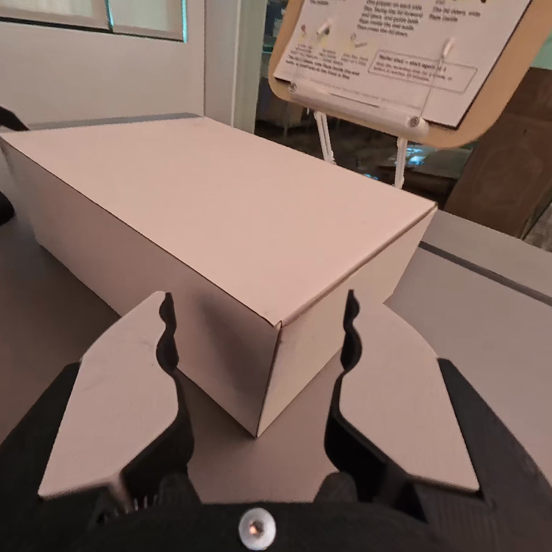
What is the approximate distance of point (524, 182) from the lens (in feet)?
7.644

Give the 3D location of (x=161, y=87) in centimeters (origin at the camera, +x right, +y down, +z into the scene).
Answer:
(-108.7, -173.9, 314.0)

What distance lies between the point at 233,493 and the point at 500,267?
45.3 cm

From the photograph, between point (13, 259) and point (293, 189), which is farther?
point (13, 259)

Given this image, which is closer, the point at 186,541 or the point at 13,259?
the point at 186,541

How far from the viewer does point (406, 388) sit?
0.256 ft

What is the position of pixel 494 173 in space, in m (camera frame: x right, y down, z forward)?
(1.538, -0.700, 2.412)

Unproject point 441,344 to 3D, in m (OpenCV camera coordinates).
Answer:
(0.157, 0.068, 0.304)

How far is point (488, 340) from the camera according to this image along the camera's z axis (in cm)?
32.0

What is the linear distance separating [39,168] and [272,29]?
3991 millimetres

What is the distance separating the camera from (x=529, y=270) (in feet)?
1.501

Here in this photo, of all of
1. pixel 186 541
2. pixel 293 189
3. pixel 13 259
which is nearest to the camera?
pixel 186 541

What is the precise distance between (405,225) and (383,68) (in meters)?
0.307

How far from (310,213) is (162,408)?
18.7cm

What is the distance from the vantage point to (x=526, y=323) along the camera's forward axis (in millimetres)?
353

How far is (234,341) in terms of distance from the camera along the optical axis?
0.536 feet

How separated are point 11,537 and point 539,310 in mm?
481

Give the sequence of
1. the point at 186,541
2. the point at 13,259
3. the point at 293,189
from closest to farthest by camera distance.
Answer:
the point at 186,541
the point at 293,189
the point at 13,259

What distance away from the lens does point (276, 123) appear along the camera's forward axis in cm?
396.2

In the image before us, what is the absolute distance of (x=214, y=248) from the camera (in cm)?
17.7

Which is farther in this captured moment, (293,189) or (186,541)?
(293,189)

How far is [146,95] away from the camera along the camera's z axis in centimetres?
305.8

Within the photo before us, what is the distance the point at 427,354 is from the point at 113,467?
0.273 ft
